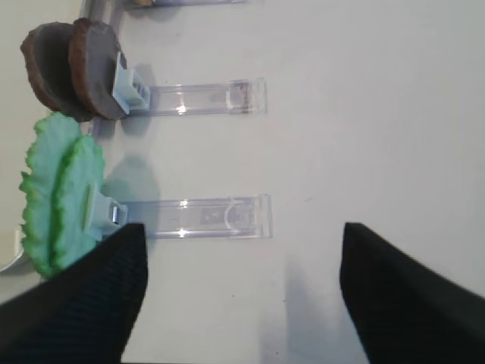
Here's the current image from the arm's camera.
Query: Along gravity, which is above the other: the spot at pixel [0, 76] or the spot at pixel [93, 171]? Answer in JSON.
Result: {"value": "spot at pixel [93, 171]"}
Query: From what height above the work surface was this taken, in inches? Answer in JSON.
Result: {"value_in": 12.4}
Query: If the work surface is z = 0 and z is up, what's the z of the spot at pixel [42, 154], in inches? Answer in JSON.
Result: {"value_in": 4.7}
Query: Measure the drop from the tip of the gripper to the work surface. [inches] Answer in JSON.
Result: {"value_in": 7.6}
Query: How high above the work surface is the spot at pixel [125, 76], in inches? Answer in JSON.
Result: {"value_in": 1.7}
